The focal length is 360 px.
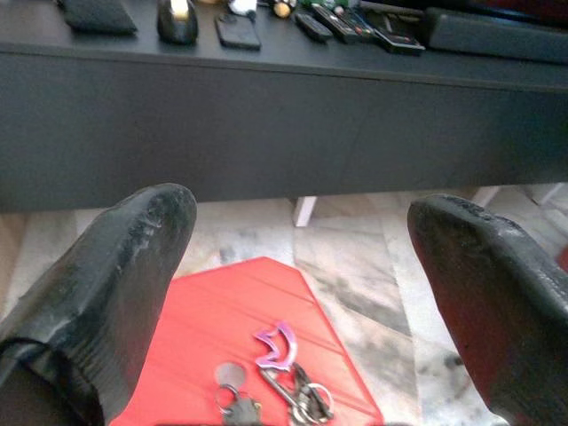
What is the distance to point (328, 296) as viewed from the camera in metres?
0.975

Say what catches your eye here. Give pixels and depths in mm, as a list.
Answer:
- purple clip (276, 344): 393 mm
- keys (300, 404): 348 mm

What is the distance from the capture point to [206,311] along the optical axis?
16.03 inches

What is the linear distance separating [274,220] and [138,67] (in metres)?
0.653

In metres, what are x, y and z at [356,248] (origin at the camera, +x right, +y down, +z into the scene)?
(0.230, 0.129, 1.117)

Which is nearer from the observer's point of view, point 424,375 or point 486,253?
point 486,253

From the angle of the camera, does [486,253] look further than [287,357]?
No

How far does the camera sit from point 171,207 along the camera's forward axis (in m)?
0.085

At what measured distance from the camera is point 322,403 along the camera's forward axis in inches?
13.66

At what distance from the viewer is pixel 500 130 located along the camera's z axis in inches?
36.76

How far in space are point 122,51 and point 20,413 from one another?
0.609 metres

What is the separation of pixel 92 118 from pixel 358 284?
77.7 cm

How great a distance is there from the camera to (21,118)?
1.881ft

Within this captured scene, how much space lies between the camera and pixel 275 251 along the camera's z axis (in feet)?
3.428

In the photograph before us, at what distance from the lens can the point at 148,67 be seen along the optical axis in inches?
22.68

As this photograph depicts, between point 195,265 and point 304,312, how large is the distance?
59.0 centimetres

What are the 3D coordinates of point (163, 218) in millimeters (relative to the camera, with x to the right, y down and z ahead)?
(-26, 2, 79)

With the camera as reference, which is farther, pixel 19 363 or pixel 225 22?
pixel 225 22
